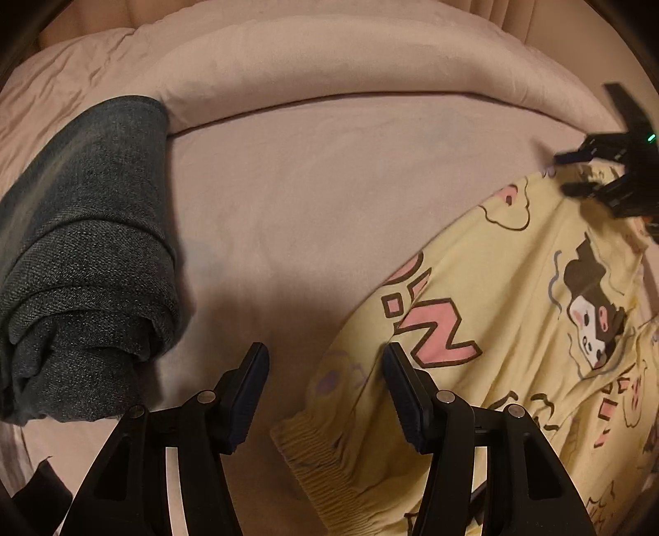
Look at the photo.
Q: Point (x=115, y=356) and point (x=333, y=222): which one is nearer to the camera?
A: Point (x=115, y=356)
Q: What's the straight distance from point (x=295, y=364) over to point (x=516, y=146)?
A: Around 31.5 centimetres
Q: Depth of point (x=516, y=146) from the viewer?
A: Around 20.1 centimetres
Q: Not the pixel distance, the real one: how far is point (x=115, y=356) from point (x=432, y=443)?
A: Around 13.4 centimetres
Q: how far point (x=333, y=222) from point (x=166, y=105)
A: Around 19.7 centimetres
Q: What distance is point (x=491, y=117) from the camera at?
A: Around 21.5 centimetres
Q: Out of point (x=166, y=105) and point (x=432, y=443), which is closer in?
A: Point (x=432, y=443)
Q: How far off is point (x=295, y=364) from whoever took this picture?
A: Around 14.0 centimetres
